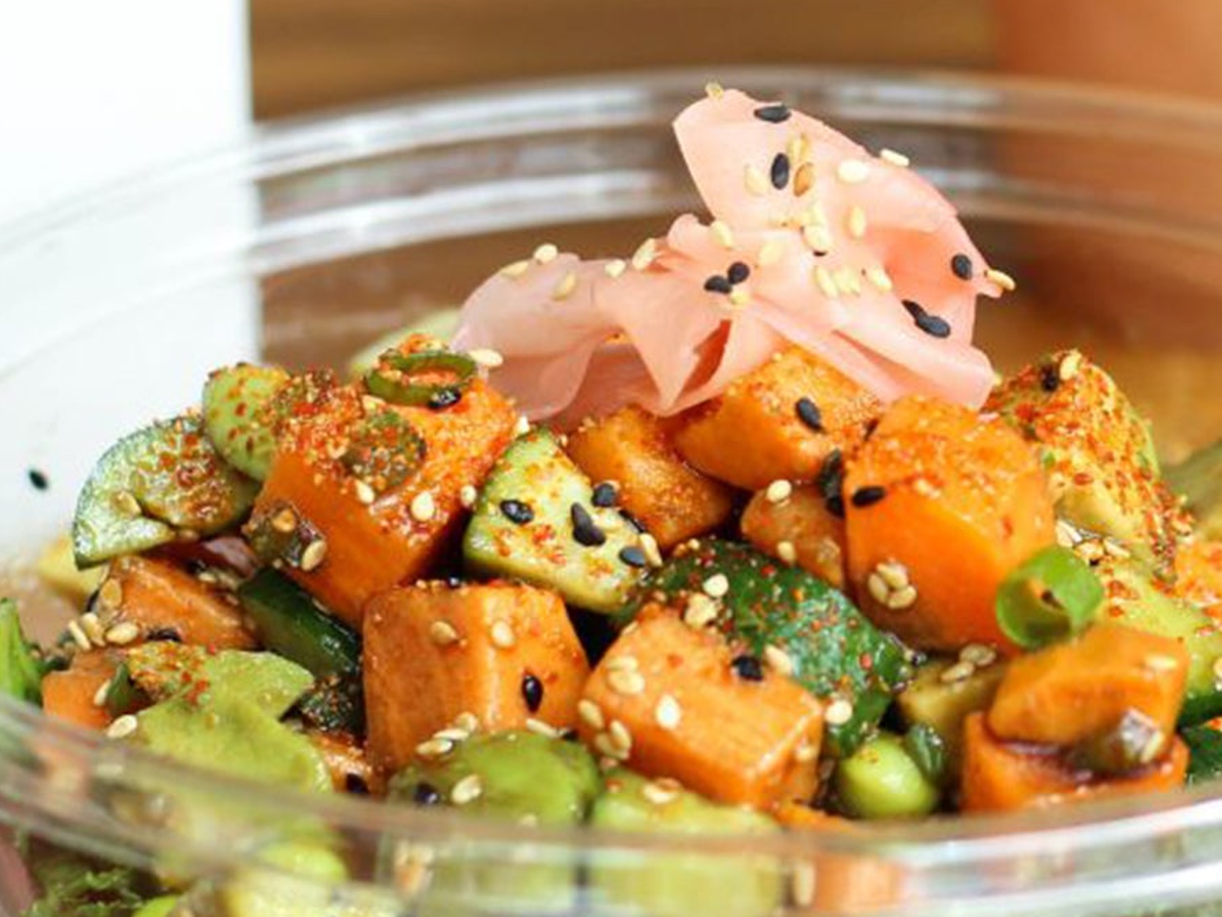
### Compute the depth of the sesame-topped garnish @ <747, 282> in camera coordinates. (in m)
0.447

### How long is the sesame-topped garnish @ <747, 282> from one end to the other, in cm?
4.6

